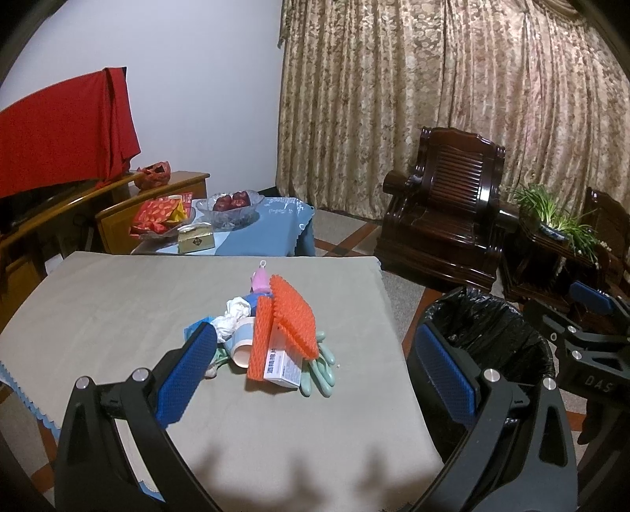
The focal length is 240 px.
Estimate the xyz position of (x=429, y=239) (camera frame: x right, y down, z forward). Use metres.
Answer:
(0.644, -0.112, 1.284)

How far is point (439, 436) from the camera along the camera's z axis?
0.918 ft

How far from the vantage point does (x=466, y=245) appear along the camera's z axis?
3.829 ft

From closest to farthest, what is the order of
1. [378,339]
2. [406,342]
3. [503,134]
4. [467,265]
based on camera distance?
[378,339]
[406,342]
[467,265]
[503,134]

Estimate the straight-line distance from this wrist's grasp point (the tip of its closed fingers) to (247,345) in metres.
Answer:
0.246

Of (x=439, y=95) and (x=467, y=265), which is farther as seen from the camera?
(x=439, y=95)

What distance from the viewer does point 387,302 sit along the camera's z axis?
1.775 ft

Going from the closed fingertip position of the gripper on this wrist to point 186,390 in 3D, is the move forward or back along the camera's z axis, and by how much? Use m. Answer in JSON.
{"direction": "back", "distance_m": 0.056}

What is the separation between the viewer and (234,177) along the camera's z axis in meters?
2.186

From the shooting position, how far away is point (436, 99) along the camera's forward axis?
1481mm

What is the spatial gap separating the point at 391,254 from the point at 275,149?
1862 mm

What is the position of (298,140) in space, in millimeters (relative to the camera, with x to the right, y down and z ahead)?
(-204, -1262, 2378)

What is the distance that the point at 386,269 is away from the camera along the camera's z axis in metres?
1.560

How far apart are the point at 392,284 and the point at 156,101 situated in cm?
211.5

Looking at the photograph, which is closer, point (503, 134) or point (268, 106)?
point (503, 134)

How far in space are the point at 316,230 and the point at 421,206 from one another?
893 mm

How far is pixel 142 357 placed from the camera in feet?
1.132

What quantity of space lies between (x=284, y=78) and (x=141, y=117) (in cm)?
164.2

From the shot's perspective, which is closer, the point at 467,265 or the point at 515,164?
the point at 467,265

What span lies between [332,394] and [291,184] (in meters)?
2.554

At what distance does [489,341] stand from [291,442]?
484 millimetres

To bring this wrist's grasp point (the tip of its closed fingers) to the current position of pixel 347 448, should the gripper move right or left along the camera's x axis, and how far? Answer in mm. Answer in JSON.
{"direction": "right", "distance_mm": 41}

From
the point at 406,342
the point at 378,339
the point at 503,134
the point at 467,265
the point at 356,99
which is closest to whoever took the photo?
the point at 378,339

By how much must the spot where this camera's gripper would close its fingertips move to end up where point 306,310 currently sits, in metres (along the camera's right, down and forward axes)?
(-0.017, 0.050, 0.261)

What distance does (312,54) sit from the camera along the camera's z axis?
1.835 m

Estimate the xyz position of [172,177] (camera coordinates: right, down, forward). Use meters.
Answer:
(-1.020, -0.573, 1.421)

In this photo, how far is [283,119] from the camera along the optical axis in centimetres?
235.8
